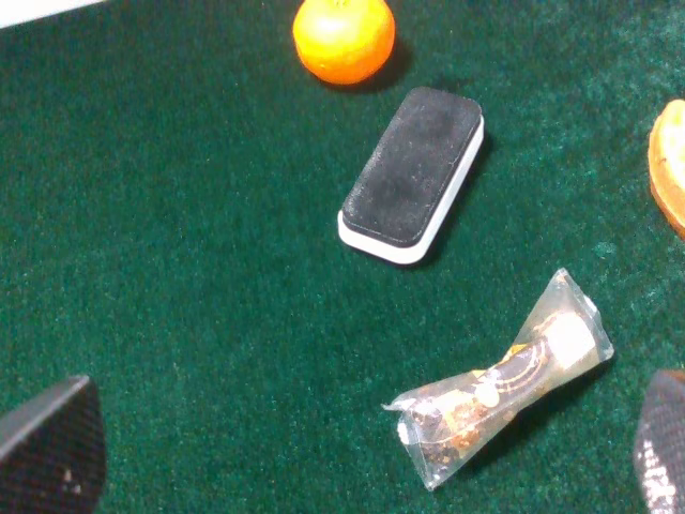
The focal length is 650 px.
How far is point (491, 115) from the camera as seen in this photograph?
1.570ft

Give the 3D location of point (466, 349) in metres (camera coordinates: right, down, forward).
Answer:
(0.073, 0.056, 0.381)

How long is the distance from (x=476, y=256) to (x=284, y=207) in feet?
0.443

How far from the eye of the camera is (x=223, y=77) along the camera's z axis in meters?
0.526

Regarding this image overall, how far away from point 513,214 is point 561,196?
35 millimetres

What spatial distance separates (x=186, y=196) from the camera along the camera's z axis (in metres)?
0.462

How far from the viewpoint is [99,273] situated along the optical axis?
433 millimetres

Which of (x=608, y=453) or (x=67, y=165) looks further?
(x=67, y=165)

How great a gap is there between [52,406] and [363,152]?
390mm

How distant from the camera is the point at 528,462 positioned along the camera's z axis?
344 mm

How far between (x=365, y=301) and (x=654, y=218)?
0.192m

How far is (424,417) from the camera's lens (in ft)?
1.071

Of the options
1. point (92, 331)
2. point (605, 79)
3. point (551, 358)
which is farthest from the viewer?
point (605, 79)

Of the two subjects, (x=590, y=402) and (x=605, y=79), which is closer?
(x=590, y=402)

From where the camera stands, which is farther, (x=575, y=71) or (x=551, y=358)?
(x=575, y=71)

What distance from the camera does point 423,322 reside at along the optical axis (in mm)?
392

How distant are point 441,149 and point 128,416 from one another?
0.252m

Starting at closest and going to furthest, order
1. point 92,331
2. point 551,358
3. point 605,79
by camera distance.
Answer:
point 551,358
point 92,331
point 605,79

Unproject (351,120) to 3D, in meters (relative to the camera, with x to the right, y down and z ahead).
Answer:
(0.007, -0.099, 0.488)

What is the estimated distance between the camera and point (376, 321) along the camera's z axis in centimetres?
39.6

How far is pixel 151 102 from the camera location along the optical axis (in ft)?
1.697

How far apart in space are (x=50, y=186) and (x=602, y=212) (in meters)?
0.385

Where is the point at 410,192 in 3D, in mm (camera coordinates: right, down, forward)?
(43, -39, 410)
